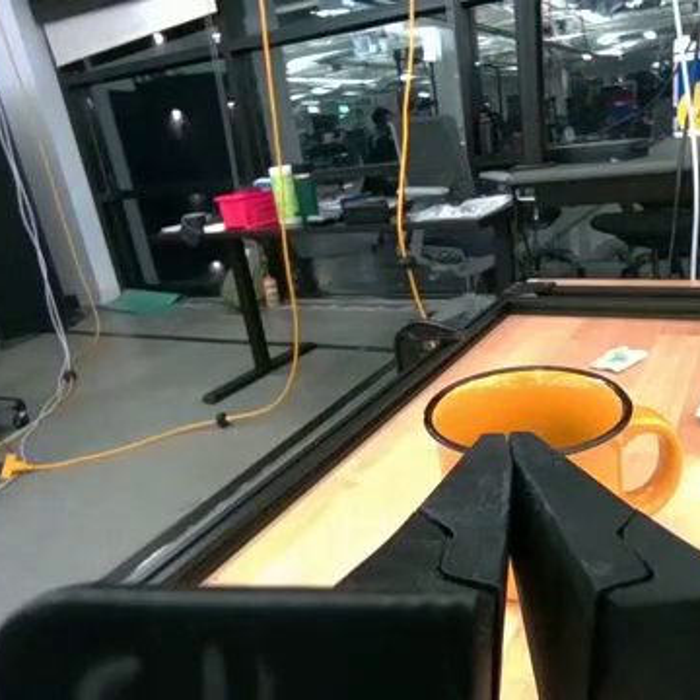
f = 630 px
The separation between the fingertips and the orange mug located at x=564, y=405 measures 28.3 centimetres.
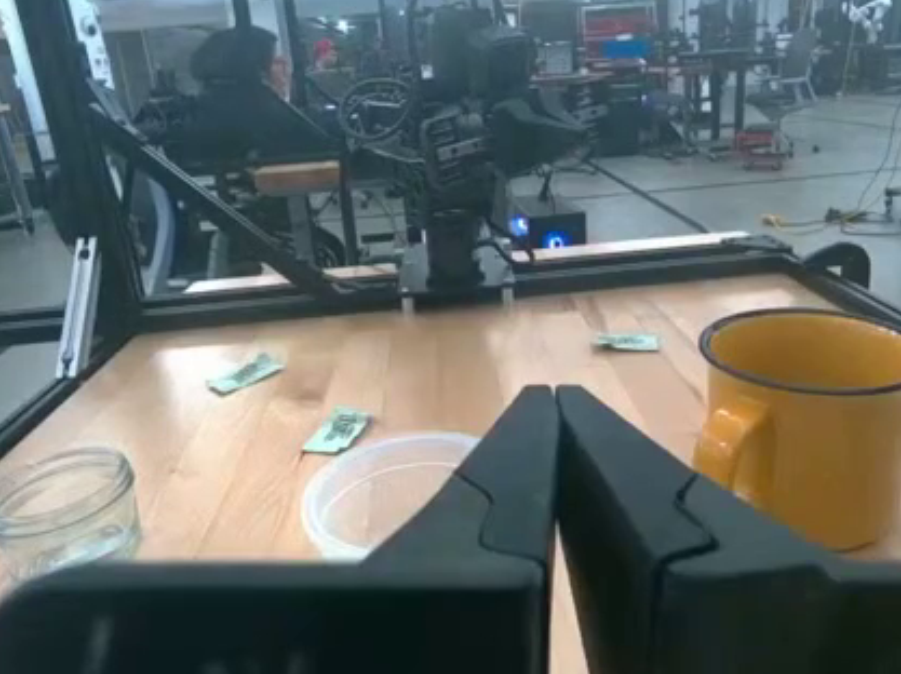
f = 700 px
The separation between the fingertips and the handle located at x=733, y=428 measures 23.9 centimetres.
